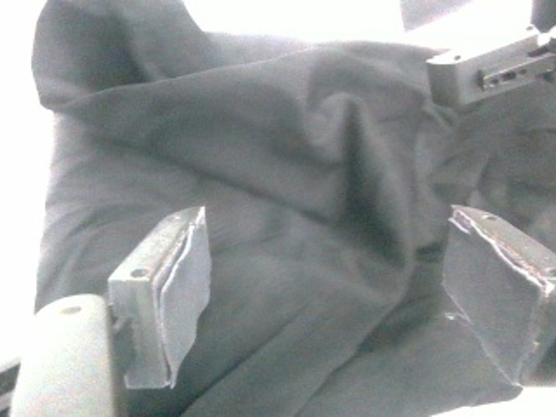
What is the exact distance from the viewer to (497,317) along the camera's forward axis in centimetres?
7.5

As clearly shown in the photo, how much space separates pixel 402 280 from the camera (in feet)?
0.58

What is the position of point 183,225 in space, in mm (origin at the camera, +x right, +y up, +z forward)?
(-22, -4, 89)

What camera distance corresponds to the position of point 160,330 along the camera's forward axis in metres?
0.07

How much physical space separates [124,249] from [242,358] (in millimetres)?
54

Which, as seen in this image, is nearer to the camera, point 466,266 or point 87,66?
point 466,266

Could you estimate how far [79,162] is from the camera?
0.487 ft

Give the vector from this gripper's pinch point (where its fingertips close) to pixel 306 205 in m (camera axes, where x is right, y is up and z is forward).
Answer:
(0.001, 0.009, 0.069)

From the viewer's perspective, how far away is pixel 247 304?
5.53 inches

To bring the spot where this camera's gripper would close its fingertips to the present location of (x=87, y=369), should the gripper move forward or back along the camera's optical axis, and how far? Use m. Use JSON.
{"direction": "back", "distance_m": 0.060}

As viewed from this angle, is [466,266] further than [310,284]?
No

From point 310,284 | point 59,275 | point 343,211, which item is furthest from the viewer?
point 343,211

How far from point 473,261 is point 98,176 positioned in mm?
133

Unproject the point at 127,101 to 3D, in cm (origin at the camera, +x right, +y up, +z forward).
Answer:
(-6.5, 4.6, 16.5)

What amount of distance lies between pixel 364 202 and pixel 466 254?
0.10 metres

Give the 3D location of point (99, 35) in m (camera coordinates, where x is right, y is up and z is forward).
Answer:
(-0.087, 0.085, 0.187)

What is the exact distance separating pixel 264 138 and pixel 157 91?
5.4 cm

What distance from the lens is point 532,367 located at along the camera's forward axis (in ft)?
0.22

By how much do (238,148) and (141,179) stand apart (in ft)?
0.15

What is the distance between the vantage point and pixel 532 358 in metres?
0.07

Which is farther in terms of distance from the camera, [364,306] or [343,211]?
[343,211]

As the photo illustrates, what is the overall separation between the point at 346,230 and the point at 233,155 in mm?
65

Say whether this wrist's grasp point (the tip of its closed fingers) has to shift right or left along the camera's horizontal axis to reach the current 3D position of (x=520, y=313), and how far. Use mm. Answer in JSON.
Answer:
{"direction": "right", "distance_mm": 32}

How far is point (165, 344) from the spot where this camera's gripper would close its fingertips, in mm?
58

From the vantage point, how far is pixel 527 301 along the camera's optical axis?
67mm

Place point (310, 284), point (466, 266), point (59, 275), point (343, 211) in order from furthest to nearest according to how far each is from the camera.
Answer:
1. point (343, 211)
2. point (310, 284)
3. point (59, 275)
4. point (466, 266)

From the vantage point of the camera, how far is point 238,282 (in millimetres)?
149
